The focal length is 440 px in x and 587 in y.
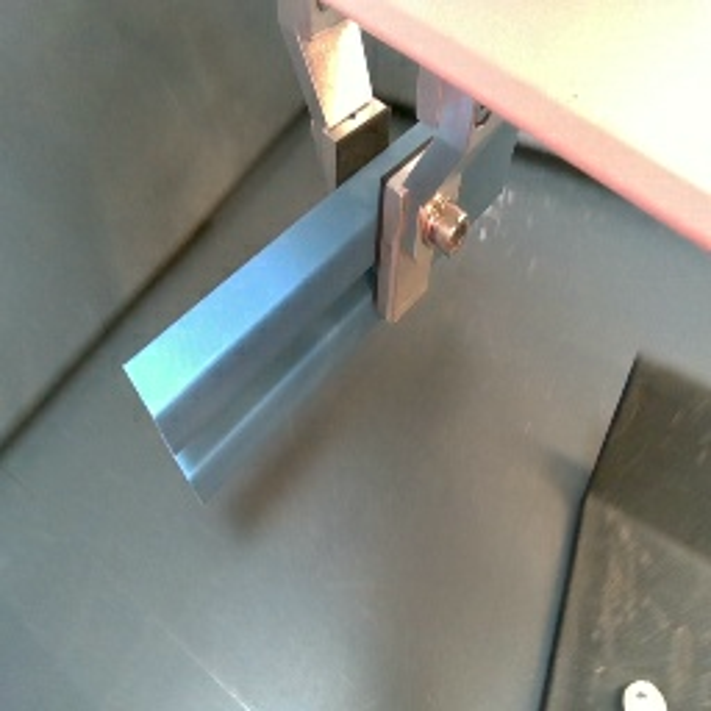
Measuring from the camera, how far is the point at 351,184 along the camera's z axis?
0.466 ft

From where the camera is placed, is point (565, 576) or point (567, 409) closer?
point (565, 576)

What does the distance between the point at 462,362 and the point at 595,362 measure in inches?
2.29

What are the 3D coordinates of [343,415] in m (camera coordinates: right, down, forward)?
(-0.002, 0.018, 0.183)

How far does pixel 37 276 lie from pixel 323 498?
143 millimetres

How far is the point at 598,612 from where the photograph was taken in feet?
0.447

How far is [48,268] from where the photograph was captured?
0.189m

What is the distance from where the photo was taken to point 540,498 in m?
0.162

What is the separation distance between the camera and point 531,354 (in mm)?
193

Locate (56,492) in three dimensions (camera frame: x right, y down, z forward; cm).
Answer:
(-11.5, 4.0, 17.1)

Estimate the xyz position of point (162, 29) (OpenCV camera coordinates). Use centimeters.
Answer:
(-9.8, -13.1, 22.7)

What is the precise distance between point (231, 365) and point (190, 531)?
0.072 meters

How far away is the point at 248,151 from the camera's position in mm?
256

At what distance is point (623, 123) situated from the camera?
58 mm

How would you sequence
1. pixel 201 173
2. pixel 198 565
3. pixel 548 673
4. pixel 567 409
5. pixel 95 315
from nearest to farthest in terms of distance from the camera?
pixel 548 673 < pixel 198 565 < pixel 567 409 < pixel 95 315 < pixel 201 173

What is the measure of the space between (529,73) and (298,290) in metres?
0.074

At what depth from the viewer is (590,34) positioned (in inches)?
2.48

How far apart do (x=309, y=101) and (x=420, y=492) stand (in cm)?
11.3

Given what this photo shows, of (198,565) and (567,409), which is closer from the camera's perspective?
(198,565)

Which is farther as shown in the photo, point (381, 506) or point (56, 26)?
point (56, 26)

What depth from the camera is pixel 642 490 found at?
0.147m

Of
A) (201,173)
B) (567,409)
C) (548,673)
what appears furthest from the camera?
(201,173)

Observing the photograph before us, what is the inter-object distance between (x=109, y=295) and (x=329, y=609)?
0.148 meters
